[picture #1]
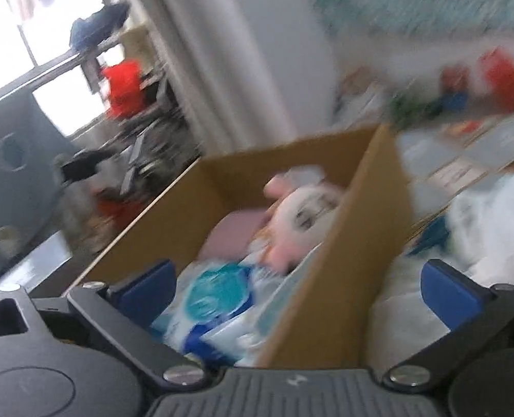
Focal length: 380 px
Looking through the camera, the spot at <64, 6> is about 2.3 meters away.
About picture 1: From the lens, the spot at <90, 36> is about 2.0 meters away.
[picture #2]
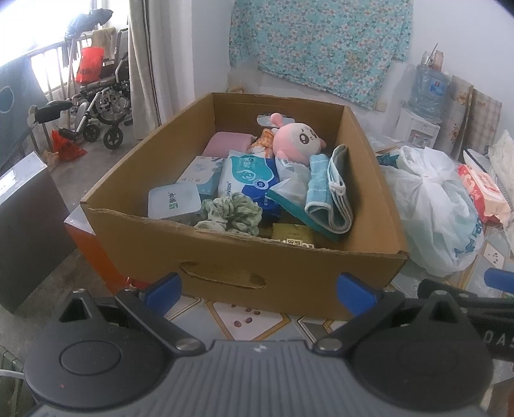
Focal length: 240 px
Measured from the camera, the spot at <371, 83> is 1.5 meters away.
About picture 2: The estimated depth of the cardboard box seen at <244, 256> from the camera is 0.2 meters.
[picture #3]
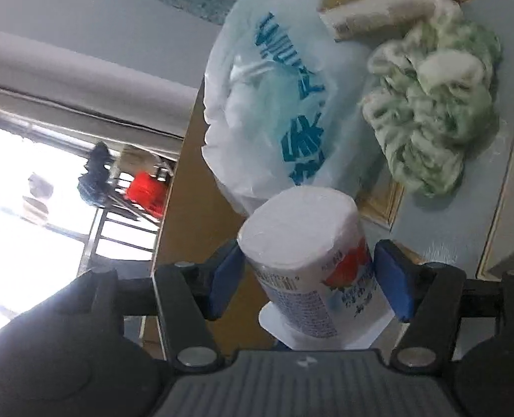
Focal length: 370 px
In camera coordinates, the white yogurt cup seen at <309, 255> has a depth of 0.1 meters.
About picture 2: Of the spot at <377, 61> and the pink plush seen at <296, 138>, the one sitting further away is the spot at <377, 61>.
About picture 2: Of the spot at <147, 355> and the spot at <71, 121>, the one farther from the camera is the spot at <71, 121>.
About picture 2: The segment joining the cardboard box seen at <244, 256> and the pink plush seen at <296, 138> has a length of 0.3 meters.
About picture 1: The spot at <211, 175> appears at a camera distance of 0.6 meters.
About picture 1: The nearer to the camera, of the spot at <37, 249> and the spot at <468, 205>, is the spot at <468, 205>.
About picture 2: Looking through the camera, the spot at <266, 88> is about 1.8 meters away.
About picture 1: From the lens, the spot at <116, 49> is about 2.6 meters away.
